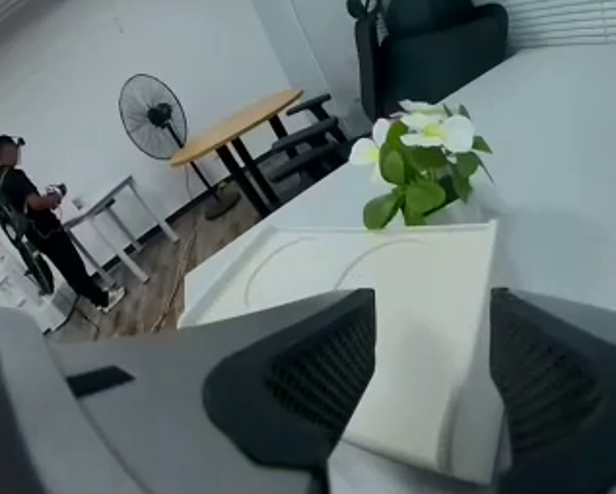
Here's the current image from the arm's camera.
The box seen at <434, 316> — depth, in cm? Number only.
15.5
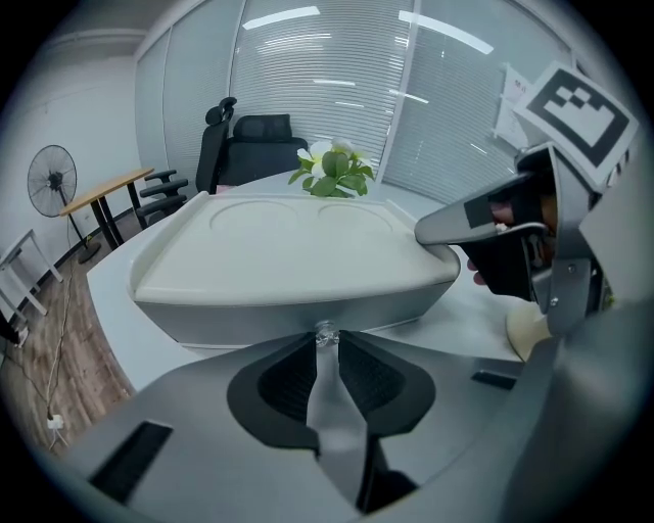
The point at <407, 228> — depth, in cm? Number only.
16.2
